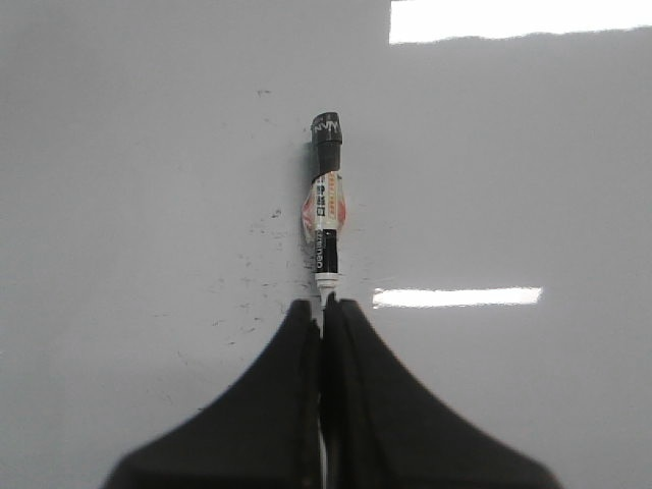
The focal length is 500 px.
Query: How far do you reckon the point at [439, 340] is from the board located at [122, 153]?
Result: Roughly 25.6 cm
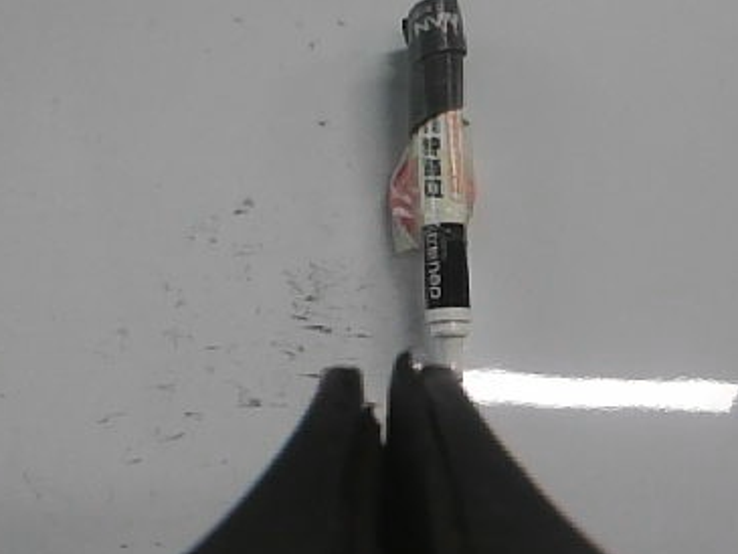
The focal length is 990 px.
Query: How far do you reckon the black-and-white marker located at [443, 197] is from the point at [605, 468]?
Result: Roughly 10.6 cm
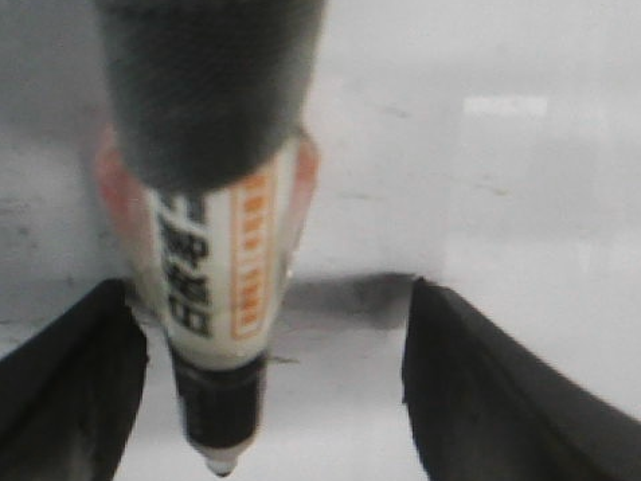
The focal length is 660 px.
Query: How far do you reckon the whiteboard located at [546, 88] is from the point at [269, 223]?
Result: Roughly 4.5 cm
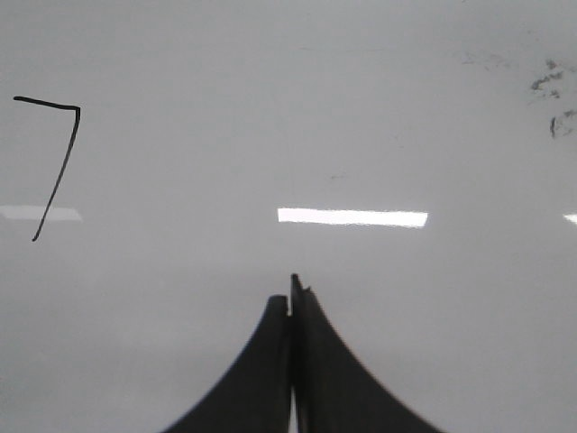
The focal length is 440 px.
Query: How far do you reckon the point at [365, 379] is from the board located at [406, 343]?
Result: Roughly 26.6 cm
